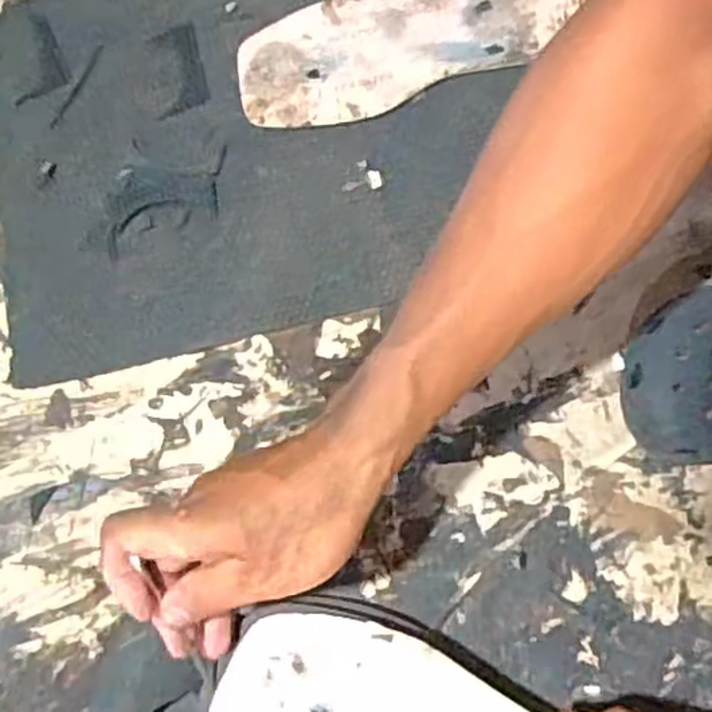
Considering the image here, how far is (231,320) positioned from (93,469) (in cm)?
12.6

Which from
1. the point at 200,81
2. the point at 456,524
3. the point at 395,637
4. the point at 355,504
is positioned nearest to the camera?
the point at 355,504

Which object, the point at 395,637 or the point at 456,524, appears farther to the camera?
the point at 456,524

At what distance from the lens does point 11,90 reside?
0.573m

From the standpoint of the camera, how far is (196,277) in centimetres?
54.1

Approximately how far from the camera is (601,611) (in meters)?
0.481

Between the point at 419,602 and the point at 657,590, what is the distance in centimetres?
13.8

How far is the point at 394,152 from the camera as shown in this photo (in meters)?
0.565

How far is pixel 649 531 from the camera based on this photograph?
1.617 ft

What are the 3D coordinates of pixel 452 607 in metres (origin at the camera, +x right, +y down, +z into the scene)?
(0.056, 0.146, 0.483)

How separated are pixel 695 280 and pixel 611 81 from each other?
0.259 m

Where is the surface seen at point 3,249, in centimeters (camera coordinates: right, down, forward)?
(-23.2, -7.0, 54.2)

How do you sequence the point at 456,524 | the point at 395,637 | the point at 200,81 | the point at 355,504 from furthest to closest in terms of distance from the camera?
the point at 200,81, the point at 456,524, the point at 395,637, the point at 355,504

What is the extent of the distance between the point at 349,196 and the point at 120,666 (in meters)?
0.321

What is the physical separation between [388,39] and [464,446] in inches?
11.44

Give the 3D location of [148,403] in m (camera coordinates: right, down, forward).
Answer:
(-0.131, 0.030, 0.522)

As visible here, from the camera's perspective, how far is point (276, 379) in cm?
51.9

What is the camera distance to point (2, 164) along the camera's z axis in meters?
0.554

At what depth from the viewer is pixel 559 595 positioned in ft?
1.589

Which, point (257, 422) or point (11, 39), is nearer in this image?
point (257, 422)

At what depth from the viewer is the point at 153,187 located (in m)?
0.549

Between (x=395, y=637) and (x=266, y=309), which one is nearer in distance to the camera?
(x=395, y=637)

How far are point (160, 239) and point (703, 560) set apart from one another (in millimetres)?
390
